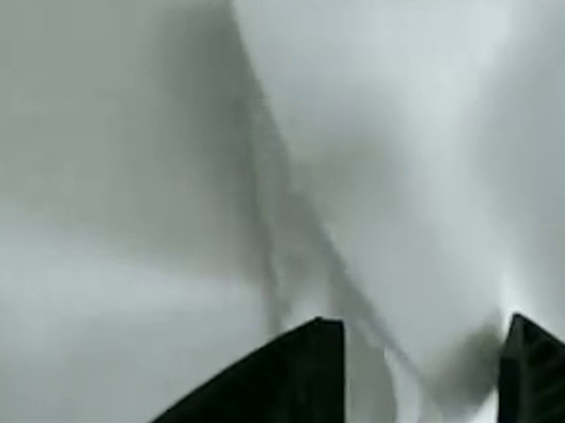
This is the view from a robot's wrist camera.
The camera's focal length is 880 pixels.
Looking through the camera, the white shirt seen at 542,144 is about 13.2 cm away.
In camera coordinates, the spot at 53,129 has a depth of 12.9 cm.
The spot at 191,338 is at a depth of 14.8 cm.
The spot at 96,173 has a depth from the camera of 13.4 cm.
Relative to the camera, the spot at 49,233 sits at a depth of 13.8 cm.
The Euclidean distance from the white shirt seen at 542,144 to the spot at 191,338 measures 6.5 cm.
The camera sees the spot at 220,72 at a depth of 13.1 cm.
distance from the spot at 49,233 to the spot at 220,72 is roughly 3.6 cm
